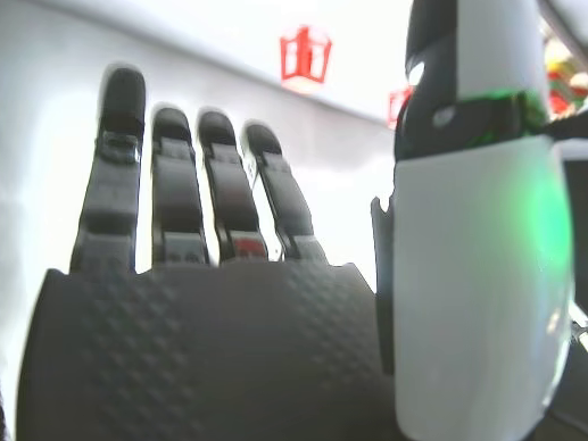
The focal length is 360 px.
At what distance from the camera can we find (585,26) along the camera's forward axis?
0.244 m

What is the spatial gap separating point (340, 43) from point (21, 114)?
12.24 inches

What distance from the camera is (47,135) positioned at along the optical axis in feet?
1.232

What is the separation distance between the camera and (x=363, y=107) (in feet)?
1.622

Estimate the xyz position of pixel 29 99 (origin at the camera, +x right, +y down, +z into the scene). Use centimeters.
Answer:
(-25.3, -11.6, 35.7)

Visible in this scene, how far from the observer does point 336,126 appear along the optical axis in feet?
1.689

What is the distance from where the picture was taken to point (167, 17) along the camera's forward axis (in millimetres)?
338

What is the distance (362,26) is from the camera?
299 millimetres

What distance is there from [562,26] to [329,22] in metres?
0.175

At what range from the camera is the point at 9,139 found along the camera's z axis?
1.174ft

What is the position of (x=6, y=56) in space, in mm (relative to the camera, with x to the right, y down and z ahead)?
(-258, -148, 336)

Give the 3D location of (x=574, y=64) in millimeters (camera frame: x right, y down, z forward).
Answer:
(229, -128, 274)

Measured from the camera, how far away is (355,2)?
10.61 inches

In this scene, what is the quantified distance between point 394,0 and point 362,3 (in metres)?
0.024

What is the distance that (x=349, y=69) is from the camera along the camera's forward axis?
387 mm
